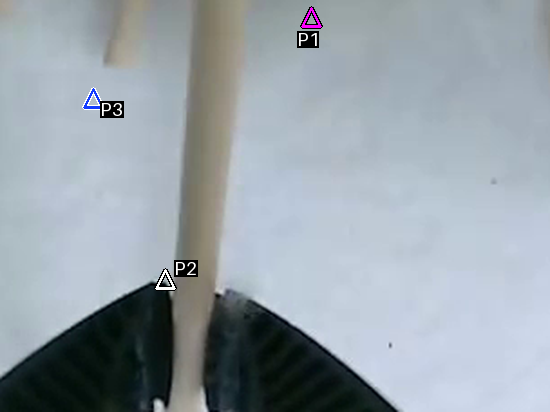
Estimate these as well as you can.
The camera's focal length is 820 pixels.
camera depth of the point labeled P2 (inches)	7.1
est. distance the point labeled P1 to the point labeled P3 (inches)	1.8
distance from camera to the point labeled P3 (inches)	6.4
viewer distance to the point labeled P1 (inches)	6.5
